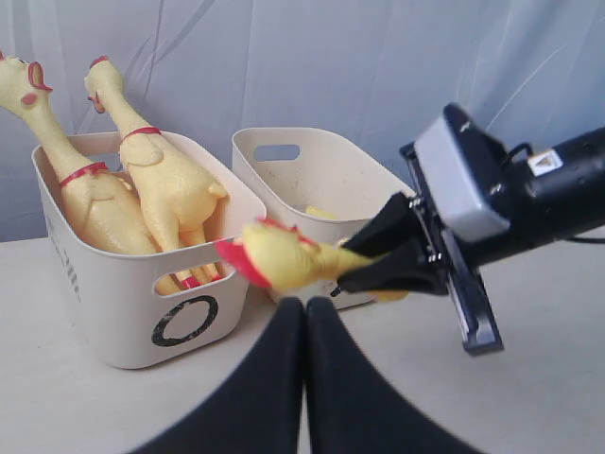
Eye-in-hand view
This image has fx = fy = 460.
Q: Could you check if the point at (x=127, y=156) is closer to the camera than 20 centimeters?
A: no
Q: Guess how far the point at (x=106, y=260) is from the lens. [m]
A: Maybe 0.369 meters.
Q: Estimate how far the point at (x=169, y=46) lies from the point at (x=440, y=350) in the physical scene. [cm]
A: 54.7 centimeters or so.
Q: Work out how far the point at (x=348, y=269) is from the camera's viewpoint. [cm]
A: 31.6 centimeters.
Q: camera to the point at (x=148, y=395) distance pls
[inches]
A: Roughly 16.7 inches.
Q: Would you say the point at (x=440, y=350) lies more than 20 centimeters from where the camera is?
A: yes
